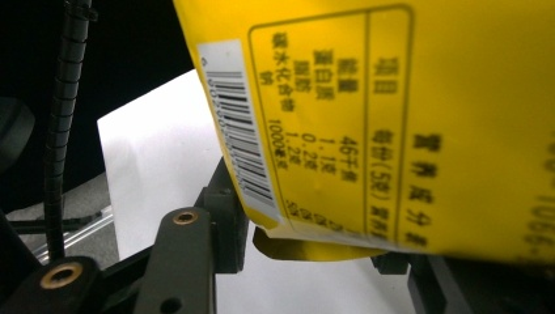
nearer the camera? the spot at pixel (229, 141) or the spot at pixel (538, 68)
The spot at pixel (538, 68) is the nearer one.

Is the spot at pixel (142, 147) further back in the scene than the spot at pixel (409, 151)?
yep

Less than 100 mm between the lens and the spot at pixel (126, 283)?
yep

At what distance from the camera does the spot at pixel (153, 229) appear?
Maybe 200 mm.

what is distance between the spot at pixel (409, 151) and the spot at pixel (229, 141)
I'd say 39 mm.

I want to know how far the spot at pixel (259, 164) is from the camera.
It's about 65 mm away.

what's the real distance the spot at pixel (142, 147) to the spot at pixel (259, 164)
About 237 mm apart.

